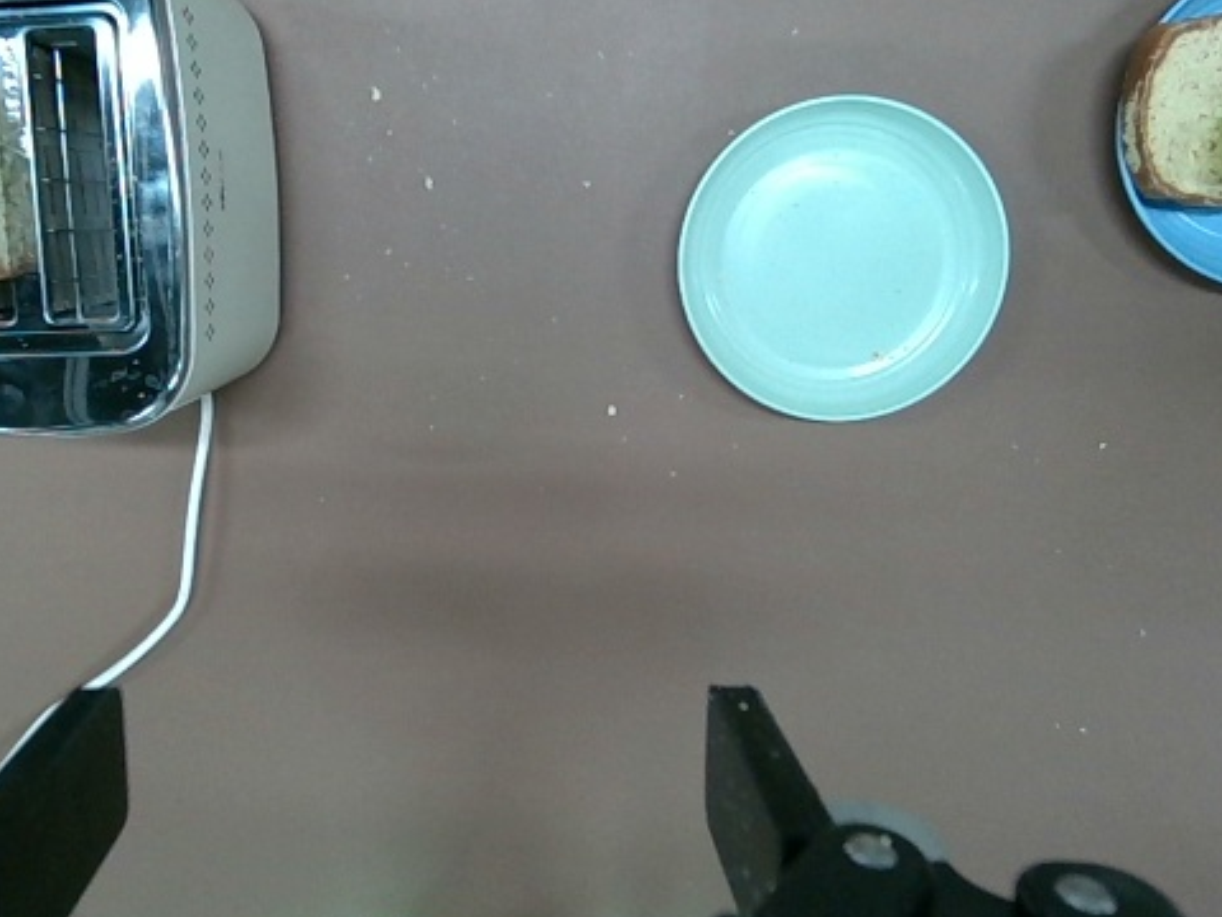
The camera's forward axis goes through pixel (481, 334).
Input: Please provide the camera-relative position of the silver toaster as an (x, y, z) triple in cm, using the convention x right, y down, z forward.
Output: (-16.2, -11.6, 45.3)
